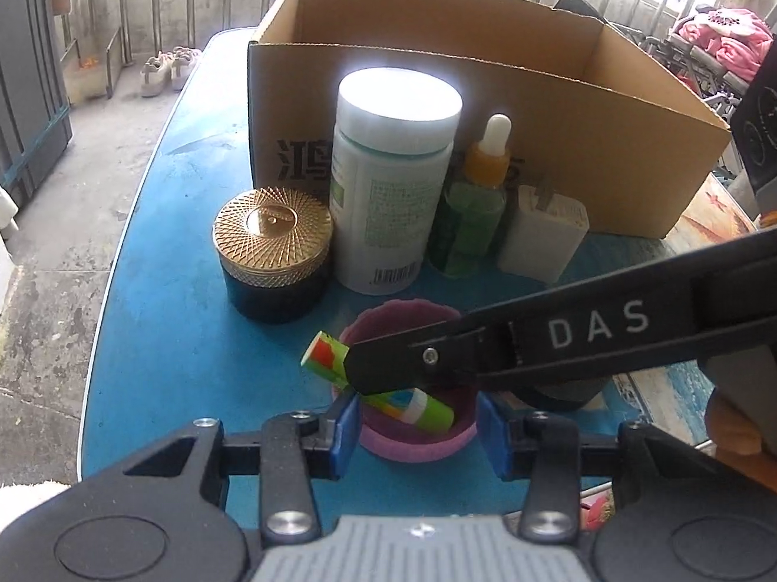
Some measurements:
Q: will need to grip the tall white canister at 398,117, how wide is it
A: 47 millimeters
Q: Distance, the cardboard box at 621,136 to the gold ribbed lid at 270,235?
A: 192 millimeters
Q: How far does the cardboard box at 621,136 lie from the point of view of this shot?
A: 219 millimeters
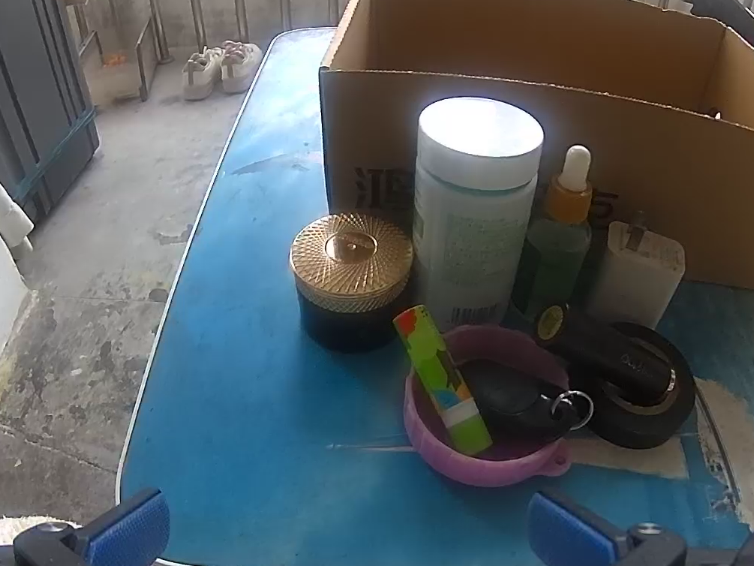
Q: will need to grip the gold ribbed lid at 349,262, how wide is it
A: 53 millimeters
Q: Distance, the gold ribbed lid at 349,262 to the tall white canister at 479,146?
A: 76 millimeters
Q: How far does the tall white canister at 479,146 lie from the point of view of this shot?
A: 189 millimeters
